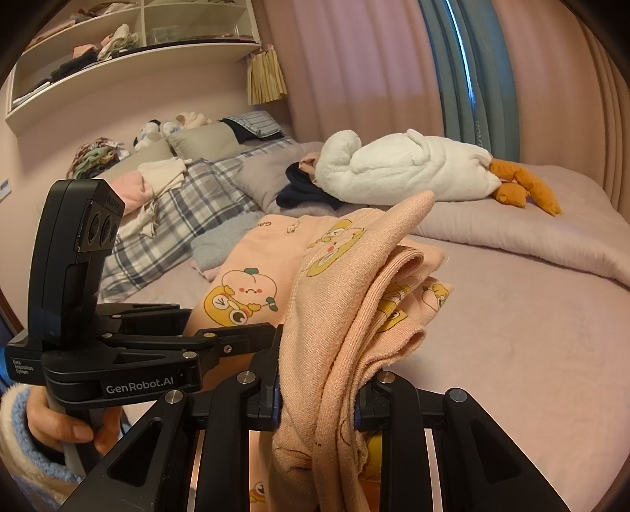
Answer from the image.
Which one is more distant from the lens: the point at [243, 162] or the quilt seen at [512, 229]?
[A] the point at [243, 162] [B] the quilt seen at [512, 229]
A
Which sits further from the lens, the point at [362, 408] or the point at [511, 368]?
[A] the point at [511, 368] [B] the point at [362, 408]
A
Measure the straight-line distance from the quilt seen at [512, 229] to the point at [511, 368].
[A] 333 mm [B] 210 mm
A
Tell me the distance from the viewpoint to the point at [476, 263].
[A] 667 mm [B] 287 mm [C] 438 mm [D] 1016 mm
C
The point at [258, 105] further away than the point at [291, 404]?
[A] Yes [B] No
A
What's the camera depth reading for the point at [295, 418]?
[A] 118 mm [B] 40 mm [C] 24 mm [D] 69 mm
D
